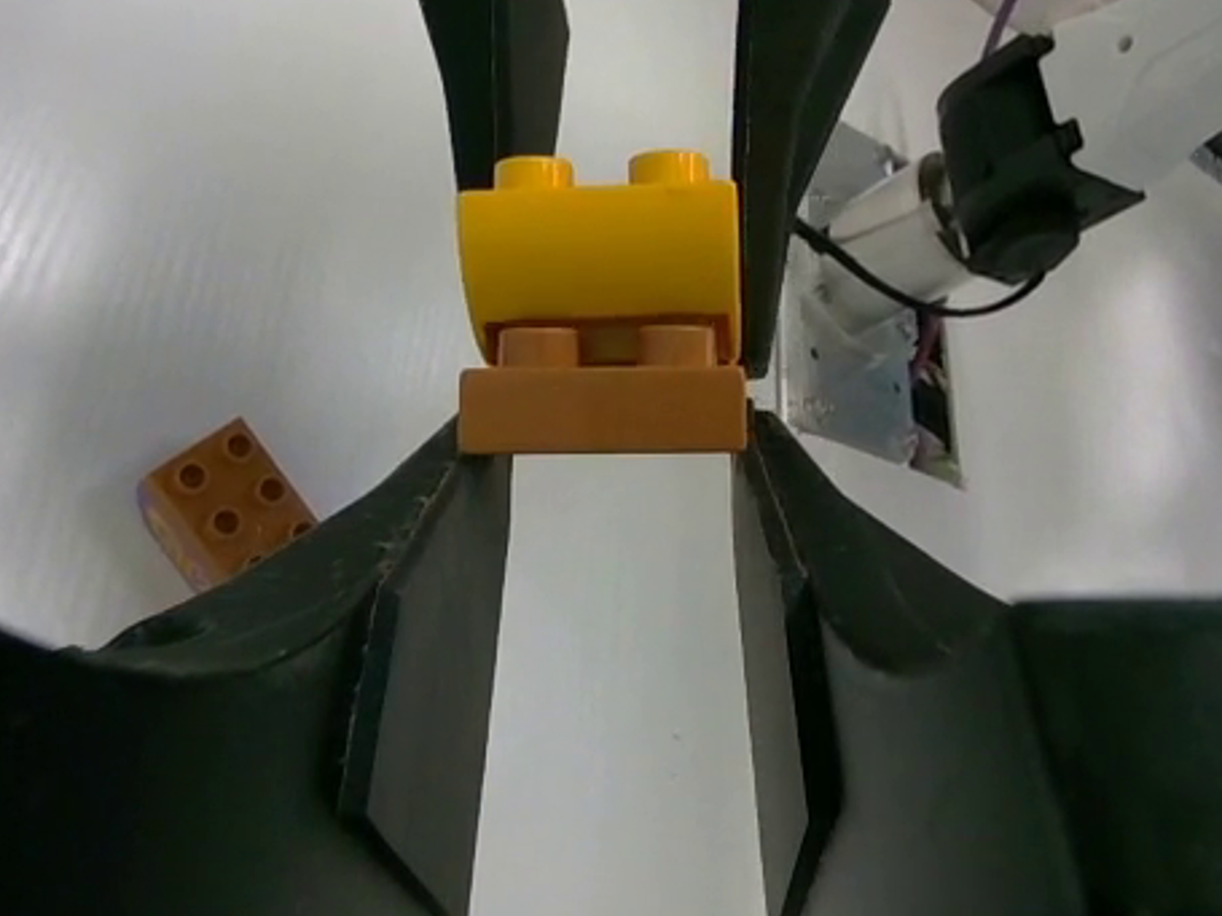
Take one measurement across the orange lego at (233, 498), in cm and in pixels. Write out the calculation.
Real size ≈ 3.9 cm
Edges: (162, 547), (278, 469)
Apparent size = √((278 − 162)² + (547 − 469)²) = 140 px
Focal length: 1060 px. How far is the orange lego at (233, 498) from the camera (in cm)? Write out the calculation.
Depth = focal length × real size ÷ apparent size = 1060 × 3.9 ÷ 140 = 29.5 cm
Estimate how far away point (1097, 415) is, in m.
0.671
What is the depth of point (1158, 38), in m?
0.391
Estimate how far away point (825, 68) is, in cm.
17.3
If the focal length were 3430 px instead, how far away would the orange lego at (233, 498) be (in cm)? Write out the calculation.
Depth = focal length × real size ÷ apparent size = 3430 × 3.9 ÷ 140 = 95.5 cm
